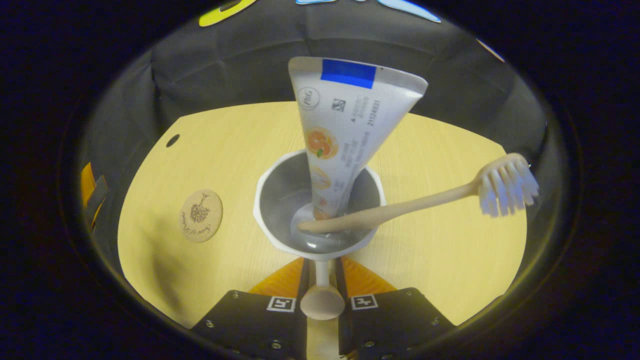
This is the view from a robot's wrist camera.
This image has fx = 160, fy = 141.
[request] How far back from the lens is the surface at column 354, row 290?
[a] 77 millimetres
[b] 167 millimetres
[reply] [a]
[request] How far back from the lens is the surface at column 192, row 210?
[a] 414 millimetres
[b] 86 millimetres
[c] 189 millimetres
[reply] [c]
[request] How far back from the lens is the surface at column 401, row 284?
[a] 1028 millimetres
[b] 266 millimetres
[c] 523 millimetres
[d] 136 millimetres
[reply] [d]
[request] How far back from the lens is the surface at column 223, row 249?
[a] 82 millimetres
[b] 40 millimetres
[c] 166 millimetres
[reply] [c]
